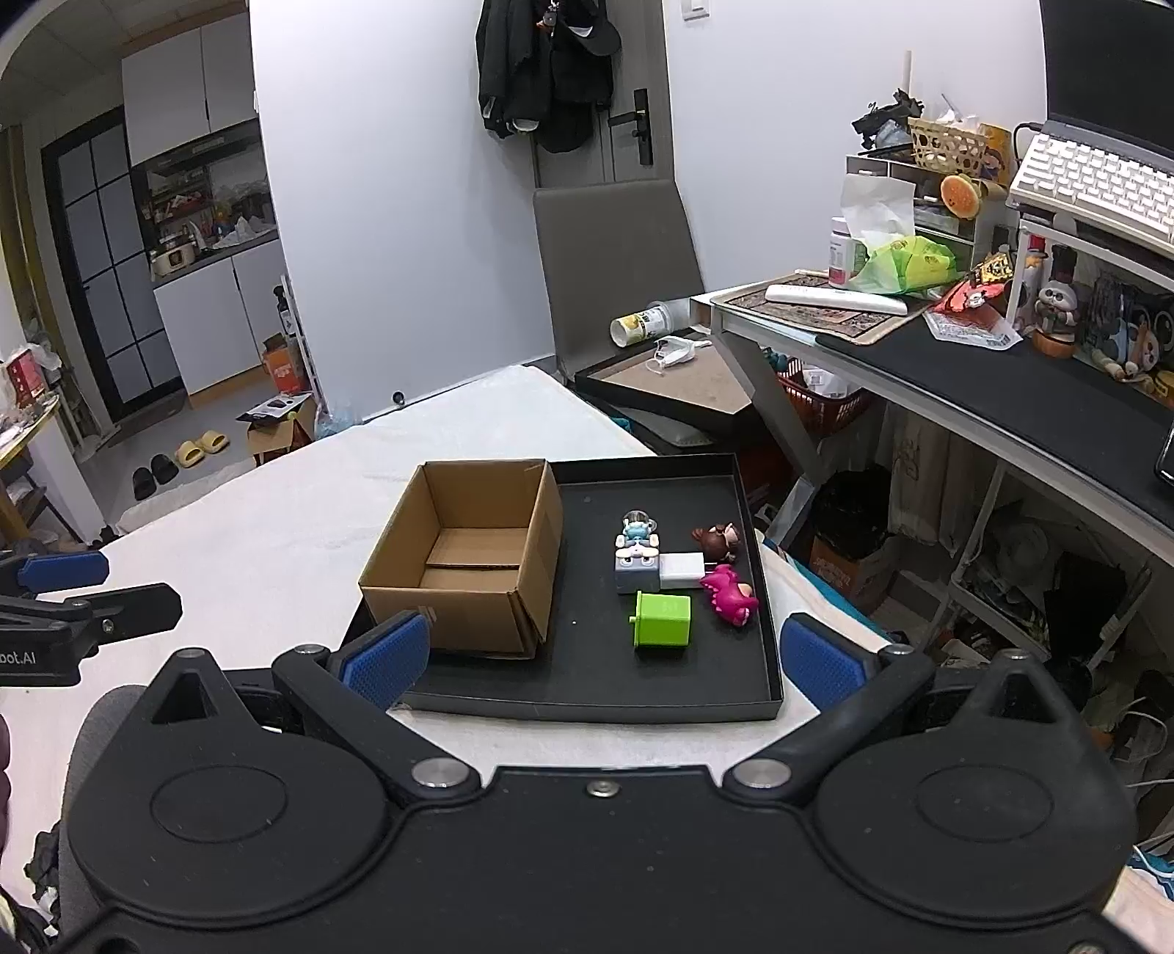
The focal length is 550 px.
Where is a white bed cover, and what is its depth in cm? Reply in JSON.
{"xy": [263, 561], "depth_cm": 64.6}
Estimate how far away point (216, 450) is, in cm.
189.9
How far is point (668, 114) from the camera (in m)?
1.095
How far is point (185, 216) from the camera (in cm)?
216.7
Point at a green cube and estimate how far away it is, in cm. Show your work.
Position in the image: (662, 617)
Opposite edges: (629, 619), (690, 619)
Span in the image = 690 − 629 = 61 px
Physical span ≈ 5.3 cm
Distance = focal length × physical span / span in the image = 550 × 5.3 / 61 = 47.8 cm
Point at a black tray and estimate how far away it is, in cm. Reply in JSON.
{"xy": [588, 674], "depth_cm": 47.9}
